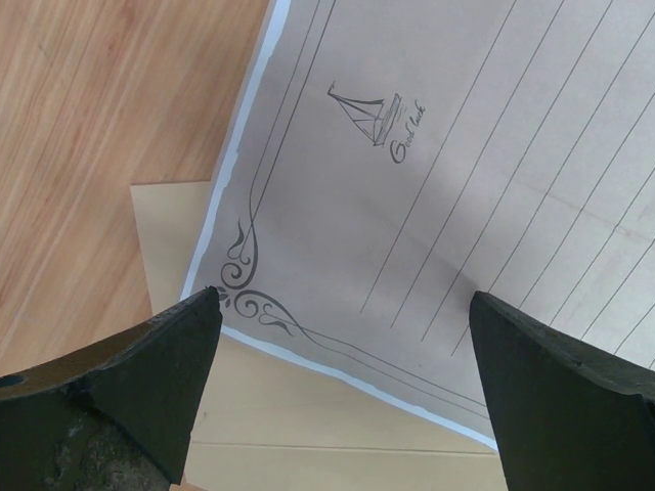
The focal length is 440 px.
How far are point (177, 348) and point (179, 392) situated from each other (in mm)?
12

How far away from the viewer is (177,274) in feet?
0.552

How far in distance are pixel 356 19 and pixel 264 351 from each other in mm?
119

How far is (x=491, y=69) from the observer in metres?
0.130

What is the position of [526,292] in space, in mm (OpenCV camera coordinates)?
(67, 16, 146)

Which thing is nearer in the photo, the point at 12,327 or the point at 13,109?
the point at 13,109

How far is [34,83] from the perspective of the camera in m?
0.158

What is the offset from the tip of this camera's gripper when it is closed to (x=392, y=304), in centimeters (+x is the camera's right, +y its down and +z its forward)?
(1.7, 0.2, 0.6)

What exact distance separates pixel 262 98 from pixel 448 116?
0.060 meters

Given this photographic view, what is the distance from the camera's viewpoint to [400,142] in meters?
0.140

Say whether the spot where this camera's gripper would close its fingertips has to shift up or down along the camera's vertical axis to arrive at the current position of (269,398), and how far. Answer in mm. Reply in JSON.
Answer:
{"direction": "down", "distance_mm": 42}

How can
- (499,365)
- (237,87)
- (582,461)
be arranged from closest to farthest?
(582,461) < (499,365) < (237,87)

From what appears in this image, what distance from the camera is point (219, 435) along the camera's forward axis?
0.611 ft

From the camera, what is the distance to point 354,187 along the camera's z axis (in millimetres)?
147

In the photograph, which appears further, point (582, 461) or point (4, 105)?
point (4, 105)

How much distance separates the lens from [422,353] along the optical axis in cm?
15.9

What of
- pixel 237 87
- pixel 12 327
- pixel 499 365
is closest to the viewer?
pixel 499 365

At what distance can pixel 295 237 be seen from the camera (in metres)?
0.155

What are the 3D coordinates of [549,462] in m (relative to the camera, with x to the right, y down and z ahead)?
(0.047, 0.046, 0.090)

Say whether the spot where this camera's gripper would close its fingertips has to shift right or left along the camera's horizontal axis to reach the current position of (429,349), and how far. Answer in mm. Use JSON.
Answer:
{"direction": "right", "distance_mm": 31}

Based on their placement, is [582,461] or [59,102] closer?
[582,461]

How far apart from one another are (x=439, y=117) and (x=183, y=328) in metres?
0.097

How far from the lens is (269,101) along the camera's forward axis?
5.69 inches

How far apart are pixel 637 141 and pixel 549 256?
0.042m

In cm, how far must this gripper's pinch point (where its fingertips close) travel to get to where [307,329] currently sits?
2.4

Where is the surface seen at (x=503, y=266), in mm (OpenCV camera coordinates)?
(59, 7, 145)

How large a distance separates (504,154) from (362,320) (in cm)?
7.4
